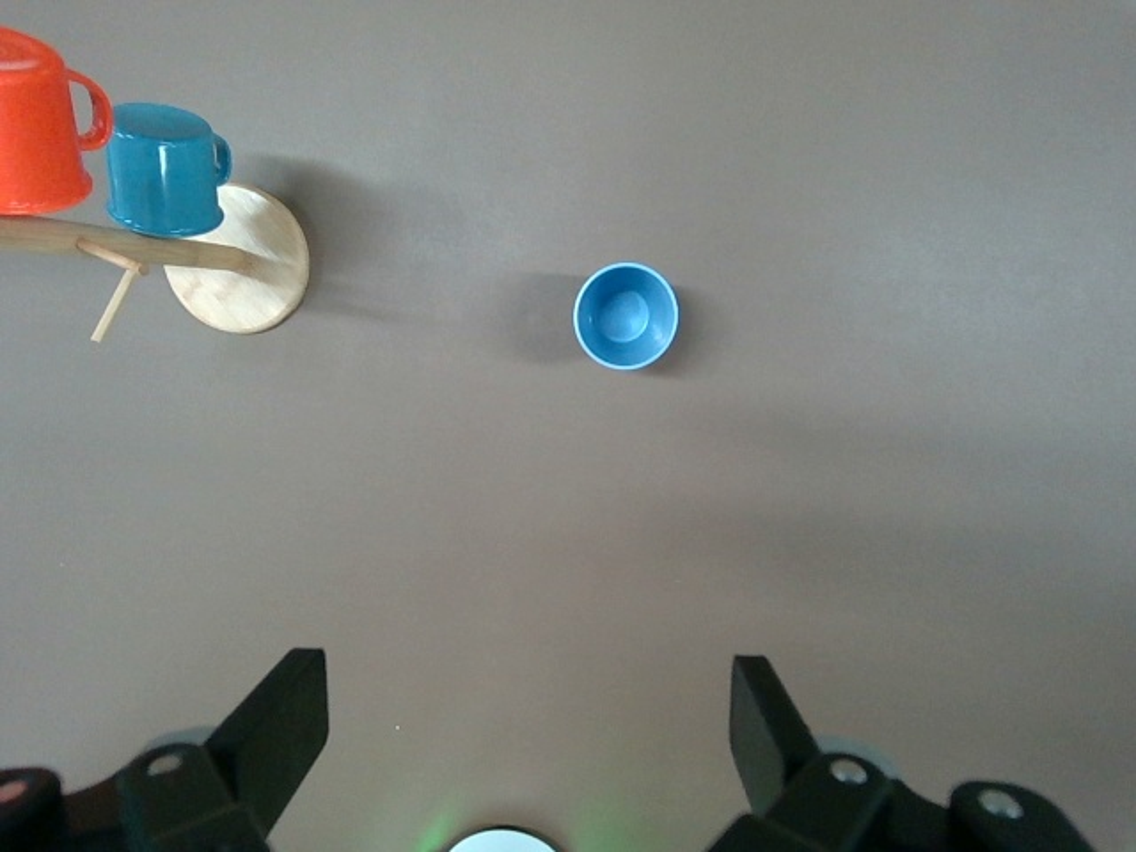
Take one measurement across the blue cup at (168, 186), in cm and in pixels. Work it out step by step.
True size ≈ 8.8 cm
Opposite edges: (168, 105), (168, 236)
Size in pixels = 236 - 105 = 131 px
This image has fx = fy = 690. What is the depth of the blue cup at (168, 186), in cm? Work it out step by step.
Distance = focal length · true size / size in pixels = 690 · 8.8 / 131 = 46.4 cm
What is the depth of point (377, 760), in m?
0.714
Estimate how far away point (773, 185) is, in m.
0.595
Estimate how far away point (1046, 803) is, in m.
0.098
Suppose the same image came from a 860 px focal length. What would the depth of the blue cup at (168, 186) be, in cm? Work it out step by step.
Distance = focal length · true size / size in pixels = 860 · 8.8 / 131 = 57.8 cm
